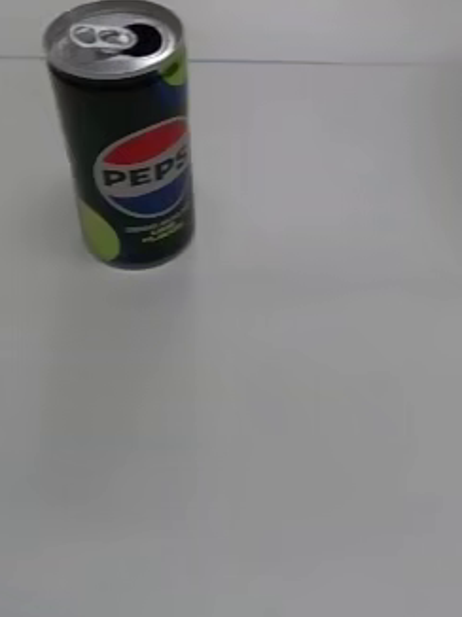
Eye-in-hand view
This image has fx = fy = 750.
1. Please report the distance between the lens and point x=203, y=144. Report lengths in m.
Approximately 0.381 m.
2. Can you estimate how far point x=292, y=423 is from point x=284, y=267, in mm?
Approximately 75 mm.
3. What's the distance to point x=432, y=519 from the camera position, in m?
Approximately 0.266 m.
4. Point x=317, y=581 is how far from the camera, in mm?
Approximately 255 mm.
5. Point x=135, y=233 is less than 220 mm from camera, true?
No.
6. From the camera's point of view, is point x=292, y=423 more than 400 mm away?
No.
